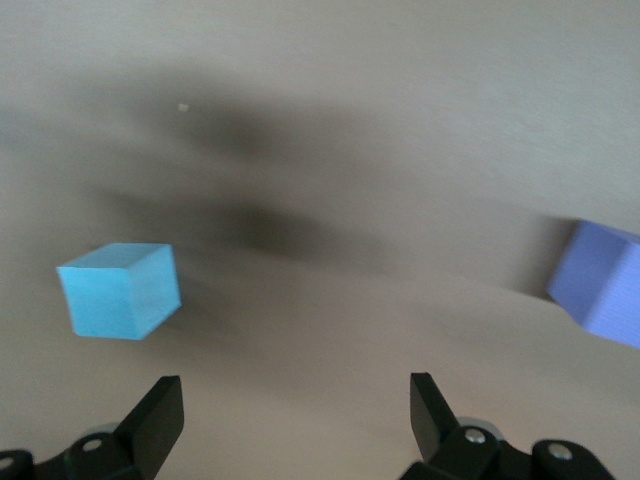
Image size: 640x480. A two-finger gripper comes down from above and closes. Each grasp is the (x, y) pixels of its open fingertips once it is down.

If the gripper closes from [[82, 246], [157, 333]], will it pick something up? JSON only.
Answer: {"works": true}

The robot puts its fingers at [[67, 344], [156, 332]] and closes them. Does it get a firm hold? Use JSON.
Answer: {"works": false, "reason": "finger_hits_object"}

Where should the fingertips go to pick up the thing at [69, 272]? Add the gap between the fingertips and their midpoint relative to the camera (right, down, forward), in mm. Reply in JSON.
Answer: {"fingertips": [[85, 243], [153, 336]], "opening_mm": 90, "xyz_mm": [-160, 39, 305]}

